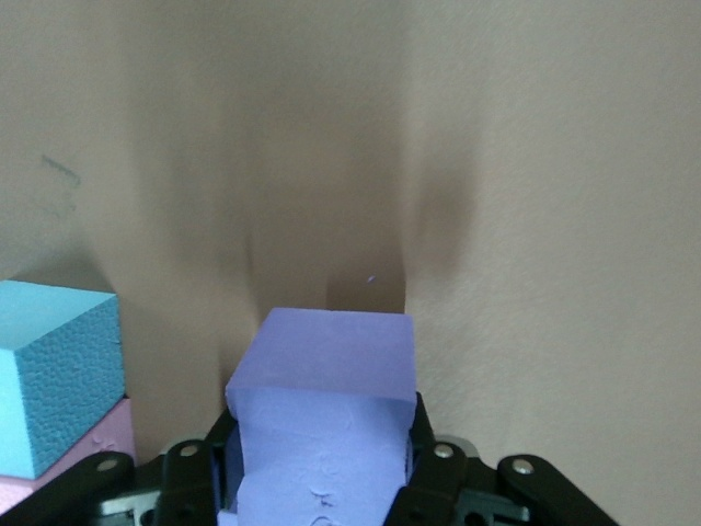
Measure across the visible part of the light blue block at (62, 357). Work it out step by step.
Real span ≈ 7.7 cm
Opposite edges: (62, 287), (62, 456)
Span in pixels = 456 − 287 = 169 px
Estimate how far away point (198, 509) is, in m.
0.085
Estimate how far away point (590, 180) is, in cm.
17.0
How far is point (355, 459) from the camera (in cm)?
13.2
